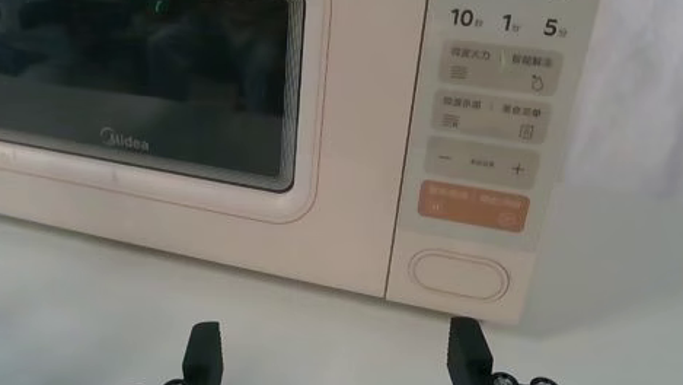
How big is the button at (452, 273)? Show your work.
Physical size ≈ 5.9 cm
Endpoints: (408, 265), (508, 284)
Size in pixels = √((508 − 408)² + (284 − 265)²) = 102 px
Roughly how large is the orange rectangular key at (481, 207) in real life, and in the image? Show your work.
Physical size ≈ 5.9 cm
Endpoints: (420, 197), (526, 215)
Size in pixels = √((526 − 420)² + (215 − 197)²) = 108 px
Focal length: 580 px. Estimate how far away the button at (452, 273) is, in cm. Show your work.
Distance from the camera = focal length × physical size / size in pixels = 580 × 5.9 / 102 = 33.5 cm
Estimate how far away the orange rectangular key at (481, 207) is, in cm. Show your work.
Distance from the camera = focal length × physical size / size in pixels = 580 × 5.9 / 108 = 31.7 cm
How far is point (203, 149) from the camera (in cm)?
36.3
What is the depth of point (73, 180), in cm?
39.1
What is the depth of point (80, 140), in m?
0.383
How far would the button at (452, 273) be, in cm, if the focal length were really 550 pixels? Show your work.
Distance from the camera = focal length × physical size / size in pixels = 550 × 5.9 / 102 = 31.8 cm
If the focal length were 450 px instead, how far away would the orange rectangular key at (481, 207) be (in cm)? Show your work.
Distance from the camera = focal length × physical size / size in pixels = 450 × 5.9 / 108 = 24.6 cm
